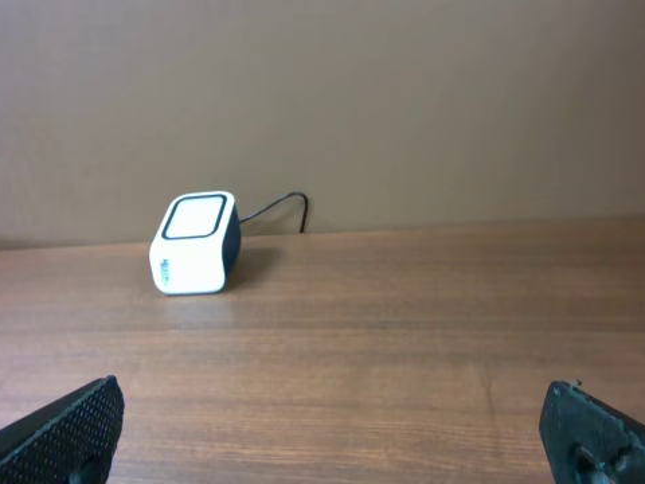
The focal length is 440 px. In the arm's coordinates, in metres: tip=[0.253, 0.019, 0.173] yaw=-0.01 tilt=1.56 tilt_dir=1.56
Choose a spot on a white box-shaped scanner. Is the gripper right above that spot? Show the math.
White box-shaped scanner: pixel (196, 239)
Spot straight below the gripper: below the picture
Error right in the picture ~ -0.173 m
Error up in the picture ~ 0.383 m
Picture right, in the arm's axes = (cos(yaw), sin(yaw)) = (cos(-0.01), sin(-0.01)) = (1.000, -0.010)
Picture up, in the arm's axes = (-sin(yaw), cos(yaw)) = (0.010, 1.000)
Move = error right * picture right + error up * picture up = -0.173 * (1.000, -0.010) + 0.383 * (0.010, 1.000) = (-0.169, 0.385) m
Goal = tip + move = (0.253, 0.019) + (-0.169, 0.385) = (0.084, 0.404) m
Length of the move = sqrt((-0.169)**2 + 0.385**2) = 0.420 m
Lined up (within 0.02 m)? 0.420 >= 0.02, so no
